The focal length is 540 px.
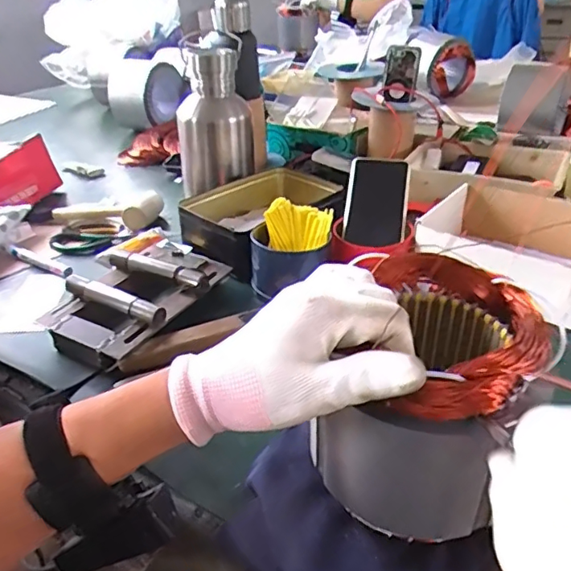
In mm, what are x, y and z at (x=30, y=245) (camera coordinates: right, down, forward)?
(-399, -62, 843)

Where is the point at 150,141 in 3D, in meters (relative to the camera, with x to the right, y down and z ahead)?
(-0.289, -0.308, 1.157)

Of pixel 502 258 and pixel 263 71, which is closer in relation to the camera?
pixel 502 258

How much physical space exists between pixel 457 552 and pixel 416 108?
80.6 cm

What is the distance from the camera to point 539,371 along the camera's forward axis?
31.1cm

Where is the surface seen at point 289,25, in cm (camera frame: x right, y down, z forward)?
(1.4, -97.3, 201.9)

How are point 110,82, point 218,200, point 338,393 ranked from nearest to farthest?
point 338,393, point 218,200, point 110,82

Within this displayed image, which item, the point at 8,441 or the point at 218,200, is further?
the point at 218,200

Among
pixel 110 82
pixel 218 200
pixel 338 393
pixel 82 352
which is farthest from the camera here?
pixel 110 82

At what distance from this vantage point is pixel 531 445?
0.215m

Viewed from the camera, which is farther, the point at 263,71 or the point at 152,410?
the point at 263,71

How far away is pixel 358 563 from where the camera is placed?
37.3 centimetres

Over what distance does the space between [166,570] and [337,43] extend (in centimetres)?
151.5

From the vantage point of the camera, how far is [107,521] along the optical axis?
12.47 inches

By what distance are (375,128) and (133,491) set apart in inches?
32.45

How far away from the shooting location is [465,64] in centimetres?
144.9

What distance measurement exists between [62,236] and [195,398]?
635mm

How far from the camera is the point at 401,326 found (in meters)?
0.308

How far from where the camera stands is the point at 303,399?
0.935ft

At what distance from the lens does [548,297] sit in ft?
1.966

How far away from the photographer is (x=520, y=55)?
1.620 metres

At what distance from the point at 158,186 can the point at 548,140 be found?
0.762 m

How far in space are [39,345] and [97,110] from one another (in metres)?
1.175
